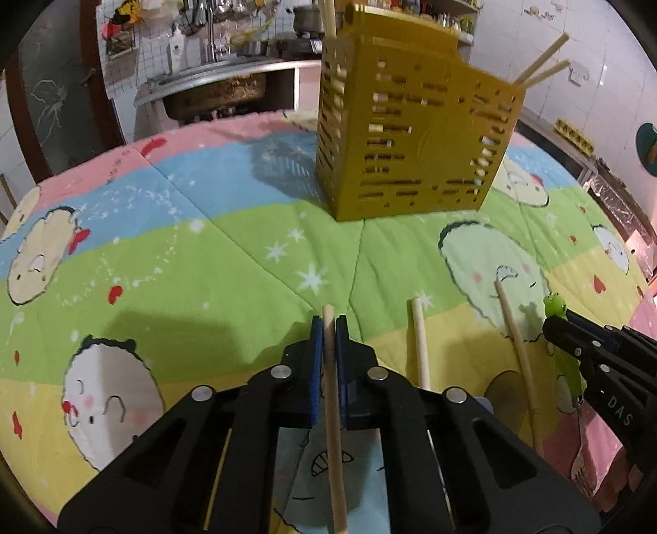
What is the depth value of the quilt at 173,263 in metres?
0.150
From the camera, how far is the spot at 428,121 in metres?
0.137
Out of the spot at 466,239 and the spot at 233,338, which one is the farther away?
spot at 466,239
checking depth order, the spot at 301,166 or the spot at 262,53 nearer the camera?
spot at 301,166
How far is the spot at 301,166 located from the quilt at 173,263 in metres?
0.141
